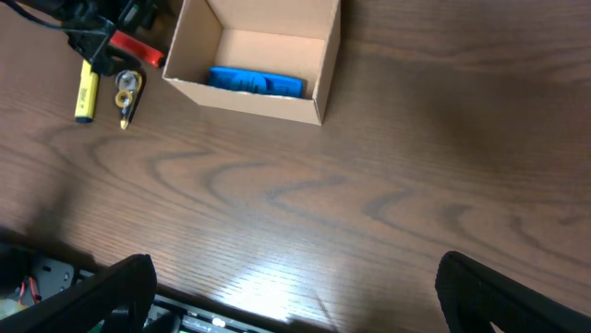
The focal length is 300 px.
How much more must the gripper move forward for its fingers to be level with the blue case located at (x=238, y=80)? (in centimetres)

about 36.0 centimetres

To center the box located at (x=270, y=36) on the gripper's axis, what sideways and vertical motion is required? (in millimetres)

left: 38 millimetres and up: 60 millimetres

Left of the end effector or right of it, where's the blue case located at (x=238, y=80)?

left

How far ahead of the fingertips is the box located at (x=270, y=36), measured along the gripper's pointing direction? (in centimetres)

about 42.3 centimetres

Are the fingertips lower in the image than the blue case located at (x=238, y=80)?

yes

